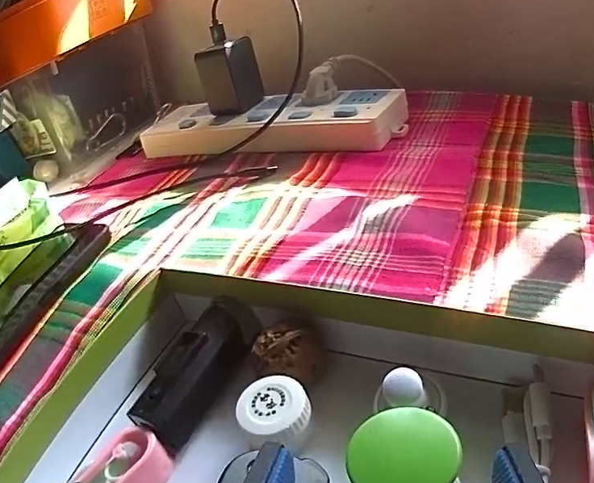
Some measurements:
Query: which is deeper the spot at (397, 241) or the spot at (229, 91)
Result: the spot at (229, 91)
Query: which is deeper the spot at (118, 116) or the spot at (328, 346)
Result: the spot at (118, 116)
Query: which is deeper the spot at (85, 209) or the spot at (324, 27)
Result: the spot at (324, 27)
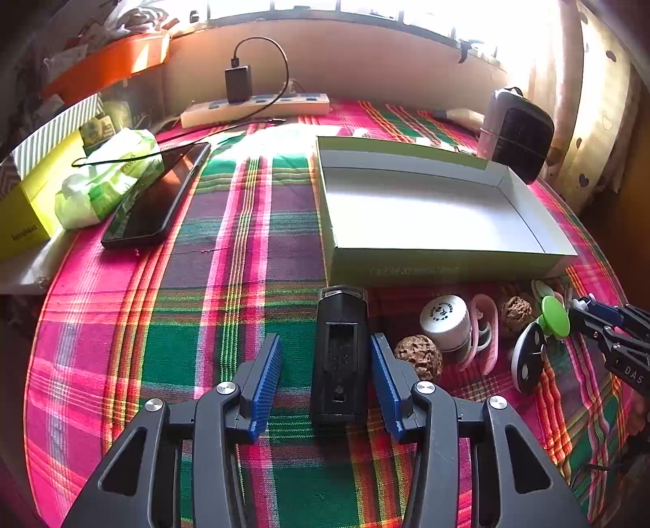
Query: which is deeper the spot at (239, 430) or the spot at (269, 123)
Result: the spot at (269, 123)
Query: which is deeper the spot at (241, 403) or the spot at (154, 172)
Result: the spot at (154, 172)
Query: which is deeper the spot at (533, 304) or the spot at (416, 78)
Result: the spot at (416, 78)
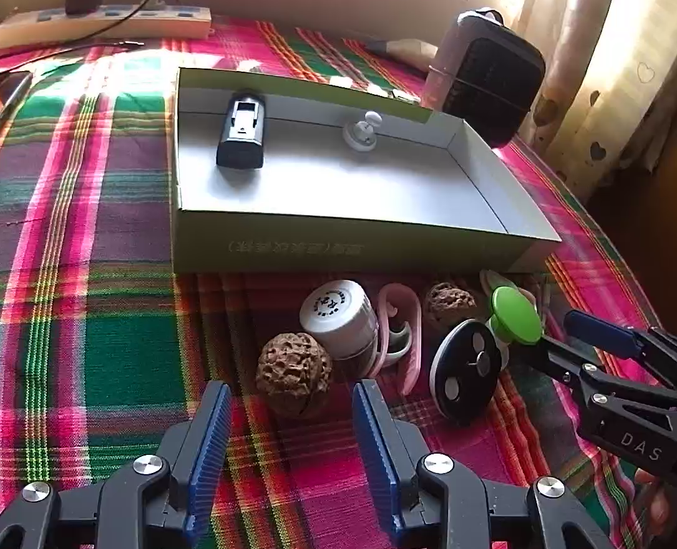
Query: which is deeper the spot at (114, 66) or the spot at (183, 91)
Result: the spot at (114, 66)
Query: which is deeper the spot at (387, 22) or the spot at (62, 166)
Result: the spot at (387, 22)
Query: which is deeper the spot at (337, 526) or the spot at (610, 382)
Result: the spot at (610, 382)
